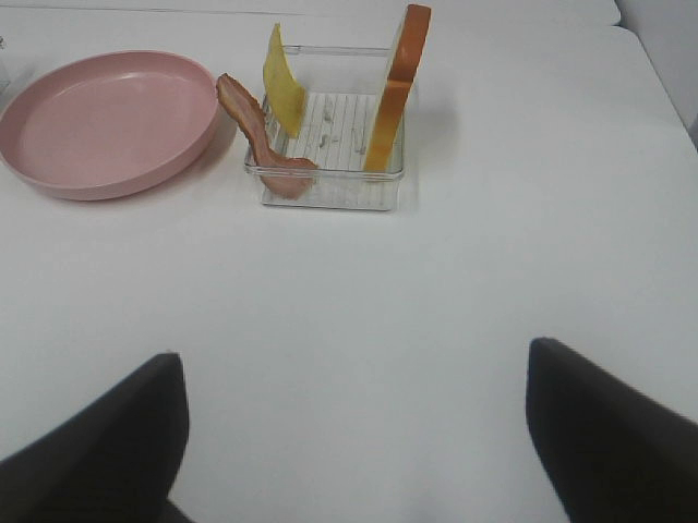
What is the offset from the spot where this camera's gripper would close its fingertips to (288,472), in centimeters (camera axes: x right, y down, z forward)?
(-3.7, 11.1, 21.7)

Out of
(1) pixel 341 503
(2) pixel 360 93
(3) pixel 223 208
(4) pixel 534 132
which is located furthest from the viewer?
(2) pixel 360 93

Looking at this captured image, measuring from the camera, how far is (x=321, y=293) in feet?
1.385

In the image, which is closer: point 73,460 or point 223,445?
point 73,460

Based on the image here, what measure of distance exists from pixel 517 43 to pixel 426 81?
135 millimetres

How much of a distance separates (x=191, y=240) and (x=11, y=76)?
343mm

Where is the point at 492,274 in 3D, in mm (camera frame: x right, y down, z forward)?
(114, 26, 432)

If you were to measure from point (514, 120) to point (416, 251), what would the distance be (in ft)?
0.667

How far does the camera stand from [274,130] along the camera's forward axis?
0.517 metres

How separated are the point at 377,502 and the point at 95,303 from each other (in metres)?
0.254

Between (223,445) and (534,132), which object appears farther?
(534,132)

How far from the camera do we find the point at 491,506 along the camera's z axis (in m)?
0.323

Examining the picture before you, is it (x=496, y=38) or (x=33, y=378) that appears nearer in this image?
(x=33, y=378)

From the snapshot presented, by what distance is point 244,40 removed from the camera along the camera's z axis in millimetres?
657

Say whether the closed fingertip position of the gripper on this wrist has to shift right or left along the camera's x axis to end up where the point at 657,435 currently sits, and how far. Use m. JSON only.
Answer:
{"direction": "right", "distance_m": 0.044}

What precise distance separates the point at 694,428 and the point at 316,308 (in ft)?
1.117

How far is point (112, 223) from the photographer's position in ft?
1.545

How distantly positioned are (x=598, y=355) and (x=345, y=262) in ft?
0.646

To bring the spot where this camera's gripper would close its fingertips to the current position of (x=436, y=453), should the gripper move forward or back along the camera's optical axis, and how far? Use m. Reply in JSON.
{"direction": "forward", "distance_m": 0.222}

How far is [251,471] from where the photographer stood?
0.338m

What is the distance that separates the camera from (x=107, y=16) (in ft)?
2.283

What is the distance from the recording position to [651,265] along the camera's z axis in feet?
1.431

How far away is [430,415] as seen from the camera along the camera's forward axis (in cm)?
35.8

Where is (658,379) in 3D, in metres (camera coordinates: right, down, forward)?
(0.210, 0.094, 0.374)

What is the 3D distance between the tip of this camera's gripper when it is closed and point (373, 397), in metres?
0.258

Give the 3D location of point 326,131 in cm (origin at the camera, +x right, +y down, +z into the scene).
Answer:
(-2.2, -11.1, 54.8)

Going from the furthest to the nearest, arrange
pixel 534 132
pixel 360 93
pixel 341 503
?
pixel 360 93
pixel 534 132
pixel 341 503
